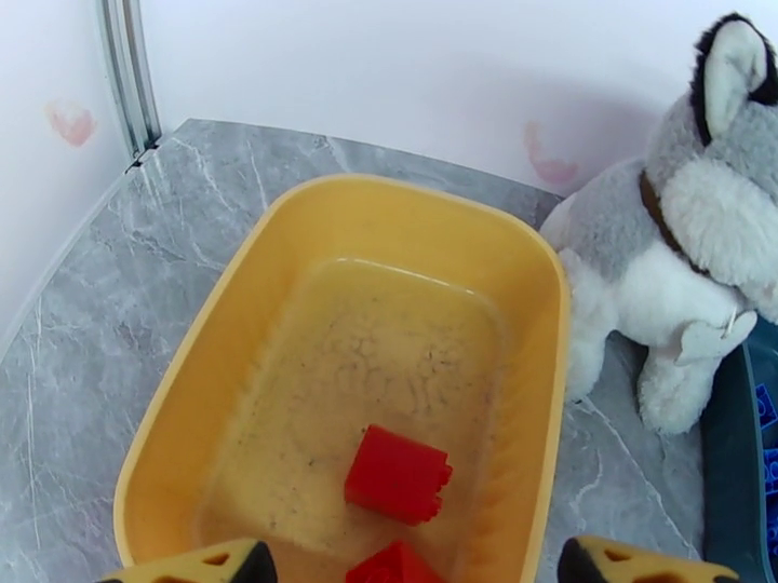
**Question:** Does the blue brick located at <769, 418> fail to be farther from the camera than the plush dog?
**Answer:** no

**Question:** If they were exactly equal in size, which would fill more of the frame: the plush dog or the blue brick located at <769, 418>?
**Answer:** the plush dog

**Question:** If the image were mistakenly rotated 180 degrees, which side of centre would the blue brick located at <769, 418> land on, left or right?
**Answer:** left

**Question:** If you covered the left half of this photo with your hand, would most of the plush dog still be visible?
**Answer:** yes

